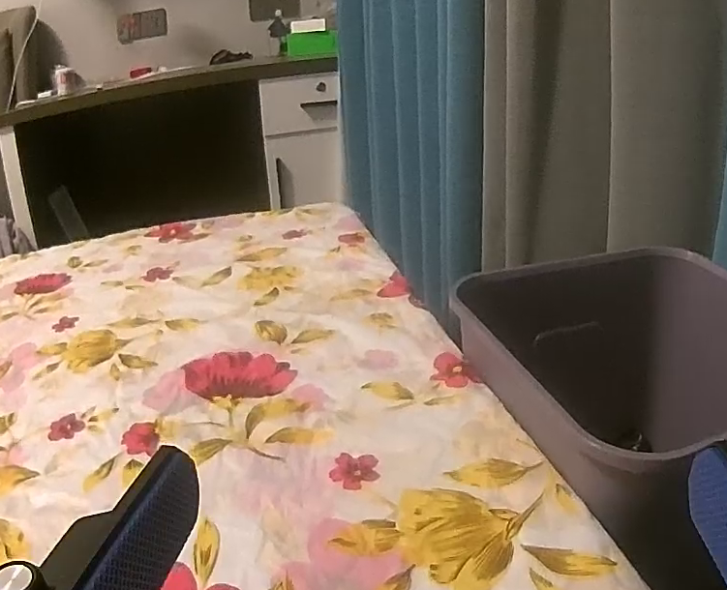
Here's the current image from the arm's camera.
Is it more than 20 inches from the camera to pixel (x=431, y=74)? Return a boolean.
True
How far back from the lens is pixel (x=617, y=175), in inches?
Approximately 19.9 inches.
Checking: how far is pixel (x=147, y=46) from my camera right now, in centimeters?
Close to 181.0 centimeters.
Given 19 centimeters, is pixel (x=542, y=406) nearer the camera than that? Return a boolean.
False
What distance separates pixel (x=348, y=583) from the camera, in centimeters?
25.2 centimeters.
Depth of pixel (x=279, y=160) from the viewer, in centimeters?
Its depth is about 151.9 centimeters.
